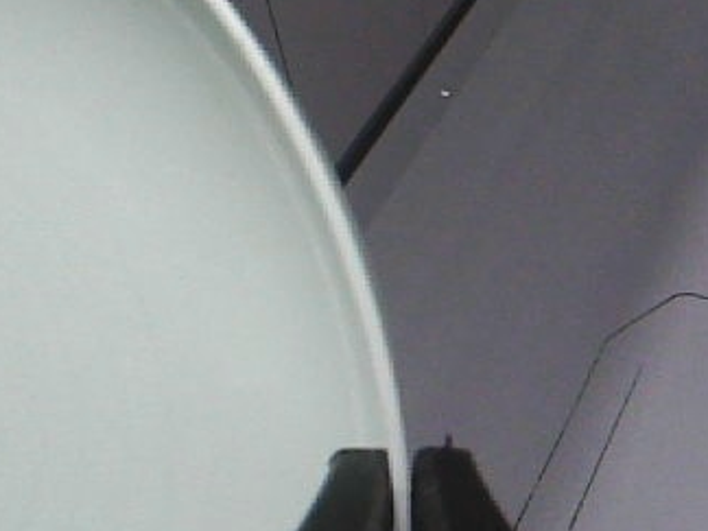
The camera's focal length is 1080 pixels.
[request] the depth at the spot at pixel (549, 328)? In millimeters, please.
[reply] 1513 mm
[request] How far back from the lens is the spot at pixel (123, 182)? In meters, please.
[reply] 0.146 m
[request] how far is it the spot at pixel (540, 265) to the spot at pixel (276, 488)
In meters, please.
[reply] 1.476 m
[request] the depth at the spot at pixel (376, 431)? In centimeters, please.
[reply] 14.1 cm
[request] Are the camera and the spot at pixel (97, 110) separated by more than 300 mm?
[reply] no
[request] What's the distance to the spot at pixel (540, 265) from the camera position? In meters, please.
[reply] 1.593 m
